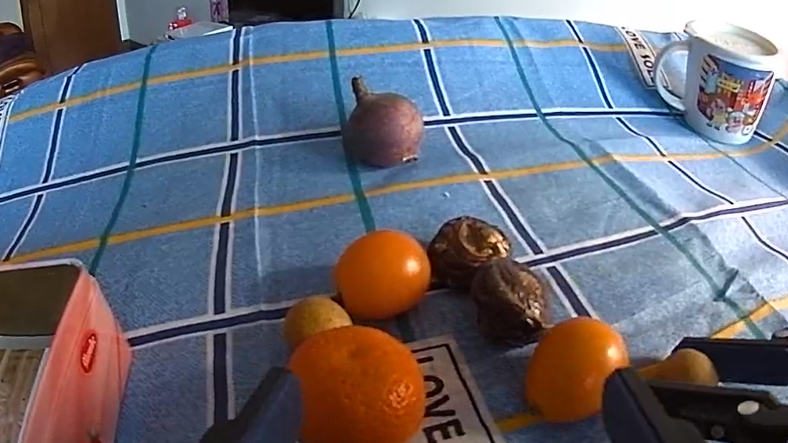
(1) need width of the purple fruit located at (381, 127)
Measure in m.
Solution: Approximately 0.048 metres
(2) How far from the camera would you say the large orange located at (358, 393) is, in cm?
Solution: Approximately 13.3 centimetres
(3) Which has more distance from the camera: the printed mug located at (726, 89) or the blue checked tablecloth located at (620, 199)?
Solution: The printed mug
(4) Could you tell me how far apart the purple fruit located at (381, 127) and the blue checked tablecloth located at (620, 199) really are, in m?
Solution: Approximately 0.151 metres
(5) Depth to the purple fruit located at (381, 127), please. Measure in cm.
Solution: Approximately 27.4 centimetres
